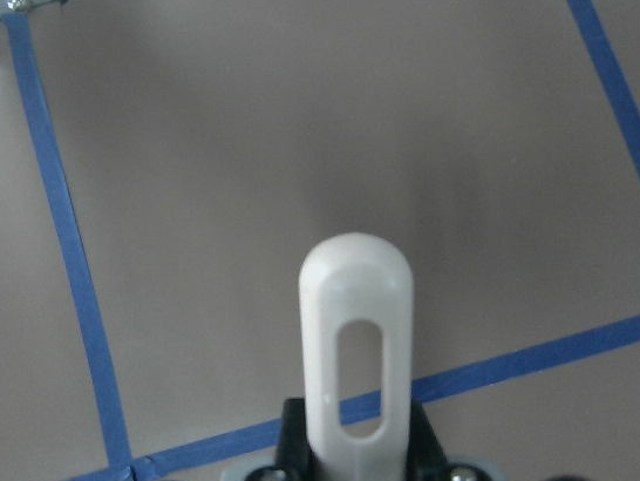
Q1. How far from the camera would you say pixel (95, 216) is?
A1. 23.8 cm.

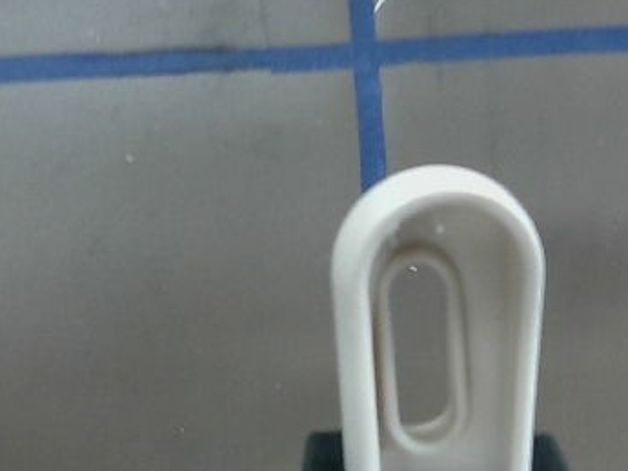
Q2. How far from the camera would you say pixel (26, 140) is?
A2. 34.5 cm.

